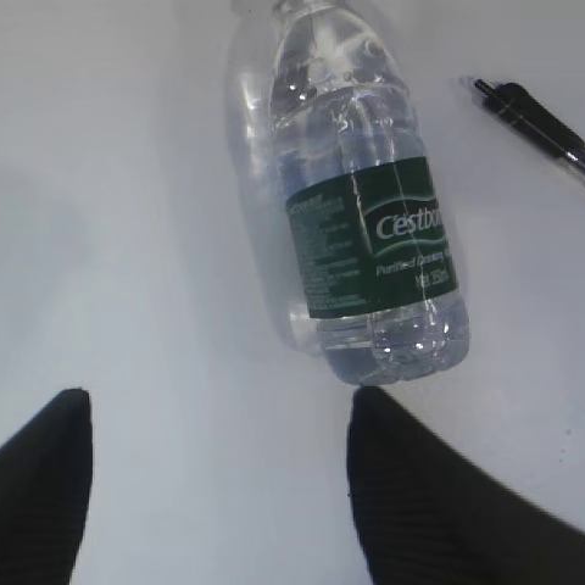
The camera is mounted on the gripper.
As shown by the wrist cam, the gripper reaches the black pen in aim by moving up.
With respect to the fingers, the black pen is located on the right.
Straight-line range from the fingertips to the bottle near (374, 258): 0.126 meters.
